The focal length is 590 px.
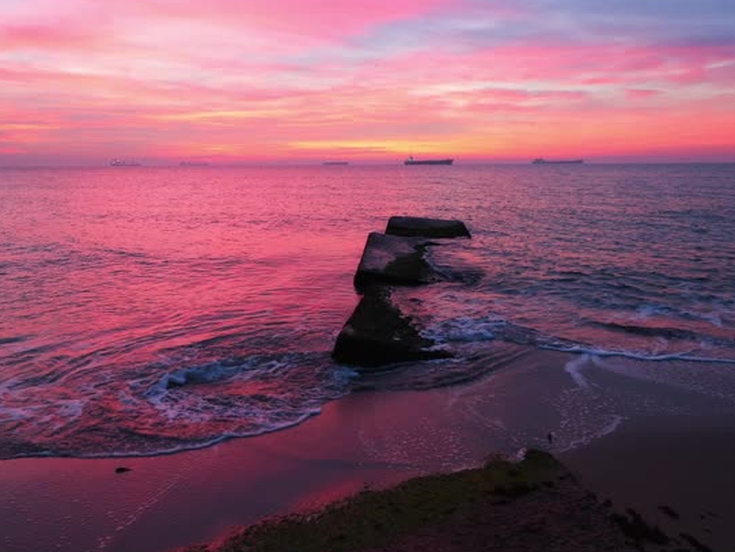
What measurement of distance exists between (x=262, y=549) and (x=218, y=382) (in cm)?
504

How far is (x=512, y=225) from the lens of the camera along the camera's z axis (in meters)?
33.6

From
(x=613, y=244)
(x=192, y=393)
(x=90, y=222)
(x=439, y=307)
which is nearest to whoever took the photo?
(x=192, y=393)

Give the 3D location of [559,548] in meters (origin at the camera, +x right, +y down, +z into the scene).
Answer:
(1.31, 1.82, 4.11)

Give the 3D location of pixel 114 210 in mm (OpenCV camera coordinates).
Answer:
(-19111, -5220, 45509)

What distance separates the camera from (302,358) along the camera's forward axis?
34.6ft

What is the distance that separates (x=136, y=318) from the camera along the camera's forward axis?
1342cm

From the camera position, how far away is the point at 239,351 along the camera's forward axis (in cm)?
1095

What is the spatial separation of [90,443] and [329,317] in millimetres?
6684

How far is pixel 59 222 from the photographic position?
116 ft

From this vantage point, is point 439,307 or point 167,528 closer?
point 167,528

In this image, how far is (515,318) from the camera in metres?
13.0

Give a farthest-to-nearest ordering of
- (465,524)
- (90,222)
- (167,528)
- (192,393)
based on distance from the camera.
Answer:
(90,222) > (192,393) > (167,528) > (465,524)

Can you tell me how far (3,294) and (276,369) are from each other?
986cm

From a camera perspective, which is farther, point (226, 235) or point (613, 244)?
point (226, 235)

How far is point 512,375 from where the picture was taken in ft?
30.9

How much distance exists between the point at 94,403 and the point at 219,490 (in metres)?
3.33

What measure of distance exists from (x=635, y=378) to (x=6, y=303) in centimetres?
1405

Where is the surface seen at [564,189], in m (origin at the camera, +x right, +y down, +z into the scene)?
(24.35, -10.79, 70.94)

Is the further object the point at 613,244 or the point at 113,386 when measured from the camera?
the point at 613,244

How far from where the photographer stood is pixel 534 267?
64.7ft

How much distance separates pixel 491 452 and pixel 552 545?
2745 mm

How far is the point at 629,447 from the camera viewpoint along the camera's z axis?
6.93 m
